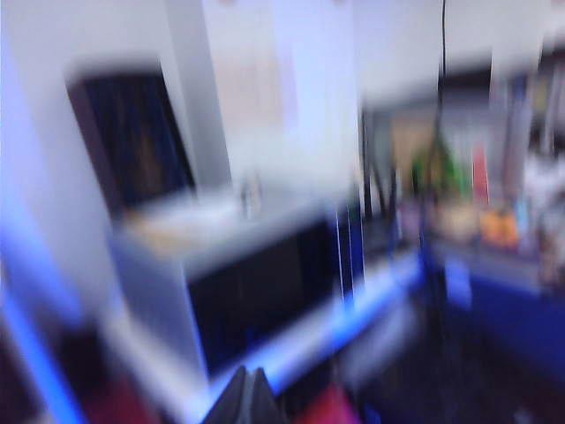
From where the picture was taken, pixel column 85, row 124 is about 99.9 cm away.
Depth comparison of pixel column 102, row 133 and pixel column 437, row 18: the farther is pixel column 437, row 18.
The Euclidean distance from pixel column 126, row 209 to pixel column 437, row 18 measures 173.4 cm.
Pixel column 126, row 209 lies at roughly 101.6 cm from the camera.
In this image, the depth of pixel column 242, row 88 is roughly 112.4 cm.
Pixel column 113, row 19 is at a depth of 103.3 cm.
